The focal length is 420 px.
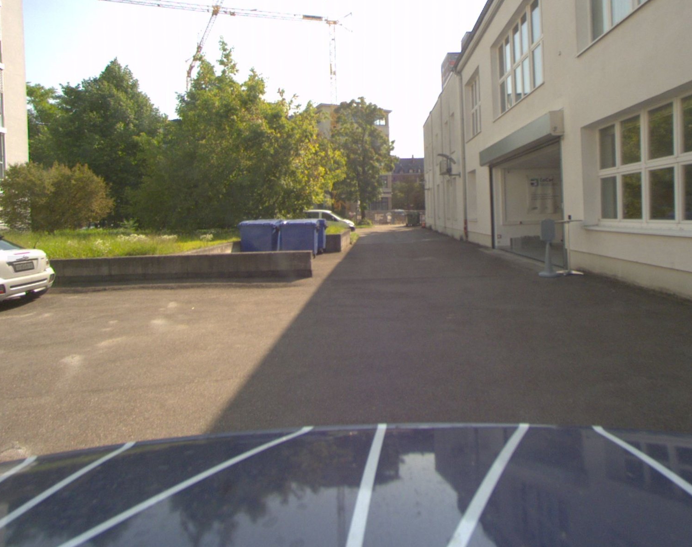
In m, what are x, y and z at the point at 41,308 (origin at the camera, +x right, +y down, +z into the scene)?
(-5.69, 0.58, 8.68)

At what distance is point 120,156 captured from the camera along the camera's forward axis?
3195cm

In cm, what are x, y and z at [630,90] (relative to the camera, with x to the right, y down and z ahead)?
(477, -302, 623)

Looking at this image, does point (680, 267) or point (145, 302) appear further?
point (145, 302)

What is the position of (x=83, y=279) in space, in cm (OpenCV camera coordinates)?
(-560, 6, 974)

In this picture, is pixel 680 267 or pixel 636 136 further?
pixel 636 136

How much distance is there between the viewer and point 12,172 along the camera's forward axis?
696 inches

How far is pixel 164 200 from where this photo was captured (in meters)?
16.9

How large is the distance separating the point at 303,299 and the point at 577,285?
17.6 ft

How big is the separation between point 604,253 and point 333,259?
9.03 m

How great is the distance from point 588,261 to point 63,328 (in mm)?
9553

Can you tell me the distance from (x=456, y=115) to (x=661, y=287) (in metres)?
16.3

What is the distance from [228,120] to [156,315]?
40.1 ft

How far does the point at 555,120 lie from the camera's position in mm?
8943

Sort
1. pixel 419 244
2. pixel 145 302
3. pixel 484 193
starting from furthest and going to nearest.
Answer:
pixel 419 244, pixel 484 193, pixel 145 302

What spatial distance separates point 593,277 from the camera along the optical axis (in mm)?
8251

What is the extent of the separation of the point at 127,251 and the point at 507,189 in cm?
1256

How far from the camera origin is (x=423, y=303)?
7.36 m

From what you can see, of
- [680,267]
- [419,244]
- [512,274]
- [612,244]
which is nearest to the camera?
[680,267]

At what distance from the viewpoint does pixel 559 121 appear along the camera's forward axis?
886 cm

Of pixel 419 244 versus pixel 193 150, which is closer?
pixel 193 150

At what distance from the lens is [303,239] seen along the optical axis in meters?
13.8

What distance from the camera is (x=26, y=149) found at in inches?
886
